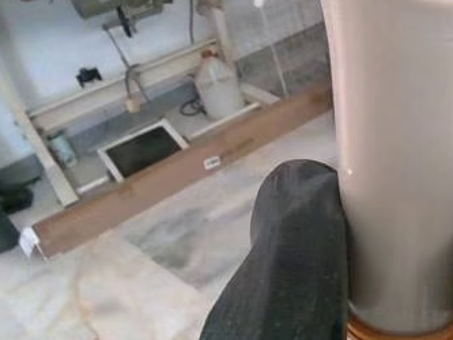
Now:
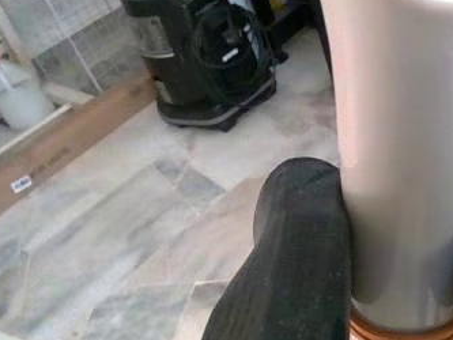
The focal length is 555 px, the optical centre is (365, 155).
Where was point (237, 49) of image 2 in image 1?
hidden
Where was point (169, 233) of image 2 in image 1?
hidden
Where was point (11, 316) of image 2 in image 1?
[190, 268]
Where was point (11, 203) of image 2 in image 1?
[201, 177]
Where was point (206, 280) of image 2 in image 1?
hidden
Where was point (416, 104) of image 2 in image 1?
moved
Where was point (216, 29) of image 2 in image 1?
hidden
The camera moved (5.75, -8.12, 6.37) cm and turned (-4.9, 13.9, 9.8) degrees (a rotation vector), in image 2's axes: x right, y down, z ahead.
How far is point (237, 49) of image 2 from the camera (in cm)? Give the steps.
Match in image 1: hidden, so can't triangulate
Depth ≈ 145.2 cm
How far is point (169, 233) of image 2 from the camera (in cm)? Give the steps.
Match in image 1: hidden, so can't triangulate
Depth ≈ 126.9 cm
